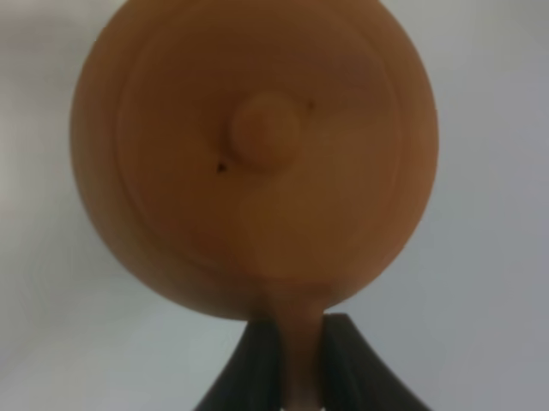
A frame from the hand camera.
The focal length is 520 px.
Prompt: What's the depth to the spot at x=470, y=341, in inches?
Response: 12.5 inches.

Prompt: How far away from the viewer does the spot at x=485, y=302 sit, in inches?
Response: 12.6 inches.

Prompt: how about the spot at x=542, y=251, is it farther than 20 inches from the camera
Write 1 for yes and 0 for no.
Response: 0

